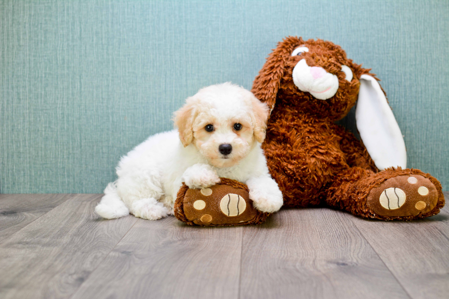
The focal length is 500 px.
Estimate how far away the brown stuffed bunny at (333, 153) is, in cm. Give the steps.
Endpoints: (290, 36), (400, 219)
Actual size ≈ 32.6 cm
Size in pixels = √((400 - 290)² + (219 - 36)²) = 214 px
Distance from the camera = focal length × actual size / size in pixels = 500 × 32.6 / 214 = 76.2 cm
